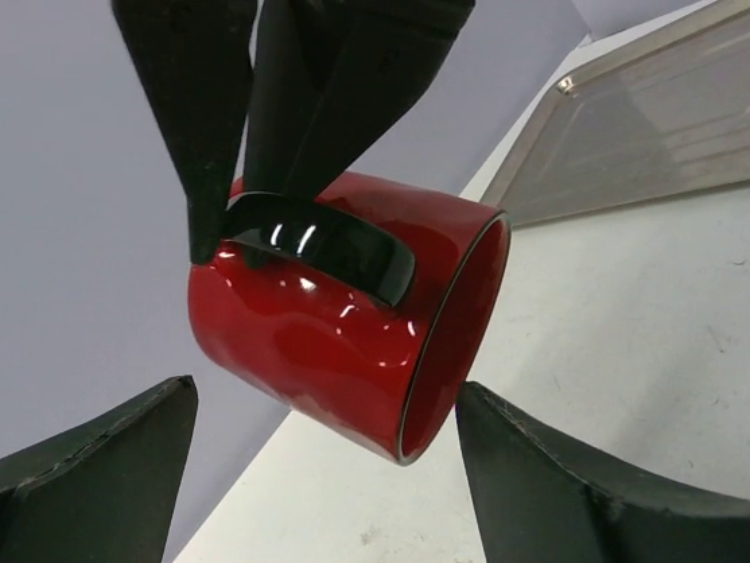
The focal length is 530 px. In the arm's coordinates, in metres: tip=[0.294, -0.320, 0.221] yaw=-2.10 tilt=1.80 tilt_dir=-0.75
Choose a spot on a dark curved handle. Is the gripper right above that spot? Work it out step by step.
Dark curved handle: pixel (321, 236)
Spot straight below the gripper: (355, 417)
Offset right in the image ≈ 0.034 m (measured parallel to the ground, though from here the point appears left of the landing spot)
Offset up in the image ≈ -0.004 m
Image right, in the arm's axes = (cos(yaw), sin(yaw)) = (cos(-2.10), sin(-2.10)) = (-0.505, -0.863)
Image up, in the arm's axes = (-sin(yaw), cos(yaw)) = (0.863, -0.505)
Move = offset right × image right + offset up × image up = 0.034 × (-0.505, -0.863) + (-0.004) × (0.863, -0.505) = (-0.021, -0.027) m
Target = tip + move = (0.294, -0.320) + (-0.021, -0.027) = (0.273, -0.347) m
Distance to move = √((-0.021)² + (-0.027)²) = 0.034 m
Lined up (within 0.02 m)? 0.034 ≥ 0.02, so no
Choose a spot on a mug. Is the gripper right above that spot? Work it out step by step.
Mug: pixel (357, 319)
Spot straight below the gripper: (355, 417)
Offset right in the image ≈ 0.020 m
Offset up in the image ≈ 0.008 m
Image right, in the arm's axes = (cos(yaw), sin(yaw)) = (cos(-2.10), sin(-2.10)) = (-0.505, -0.863)
Image up, in the arm's axes = (-sin(yaw), cos(yaw)) = (0.863, -0.505)
Move = offset right × image right + offset up × image up = 0.020 × (-0.505, -0.863) + 0.008 × (0.863, -0.505) = (-0.003, -0.021) m
Target = tip + move = (0.294, -0.320) + (-0.003, -0.021) = (0.291, -0.341) m
Distance to move = √((-0.003)² + (-0.021)²) = 0.021 m
Lined up (within 0.02 m)? 0.021 ≥ 0.02, so no
